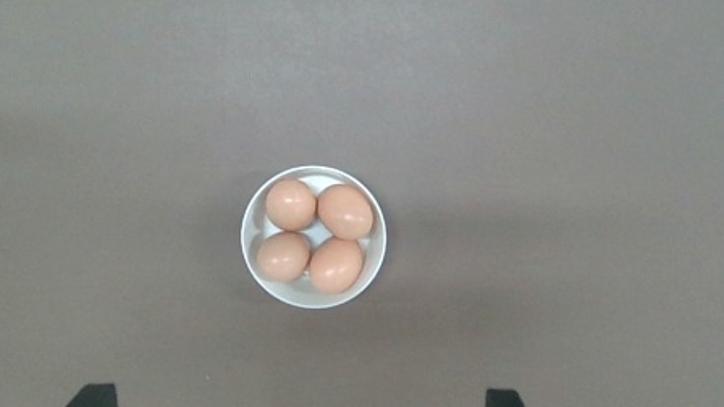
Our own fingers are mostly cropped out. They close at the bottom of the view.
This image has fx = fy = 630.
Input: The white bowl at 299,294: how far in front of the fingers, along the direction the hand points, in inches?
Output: 14.4 inches
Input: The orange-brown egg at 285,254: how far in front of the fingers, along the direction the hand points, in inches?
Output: 13.7 inches
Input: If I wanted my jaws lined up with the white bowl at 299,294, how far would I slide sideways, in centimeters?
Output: 2.7 centimeters left
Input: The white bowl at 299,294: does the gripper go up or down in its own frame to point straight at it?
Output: down
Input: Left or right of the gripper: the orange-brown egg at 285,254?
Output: left
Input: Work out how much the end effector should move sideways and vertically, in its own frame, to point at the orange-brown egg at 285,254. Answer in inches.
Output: 1.5 inches left, 1.7 inches down
